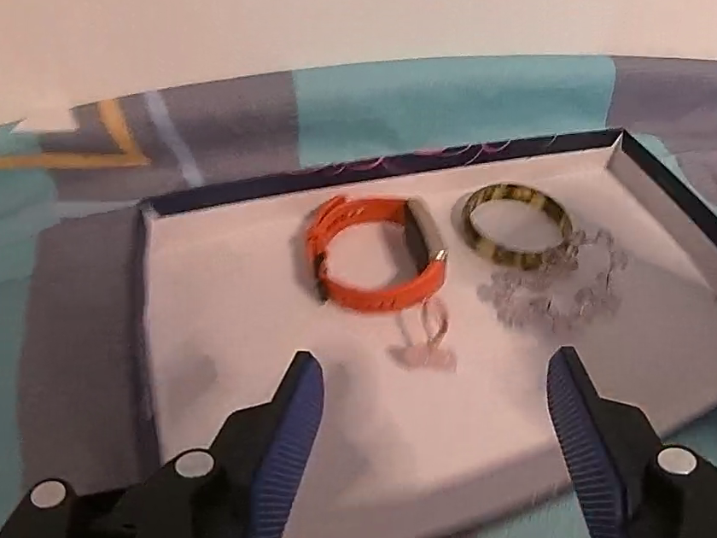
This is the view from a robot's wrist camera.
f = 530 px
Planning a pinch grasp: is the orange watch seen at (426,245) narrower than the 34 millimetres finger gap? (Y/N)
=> N.
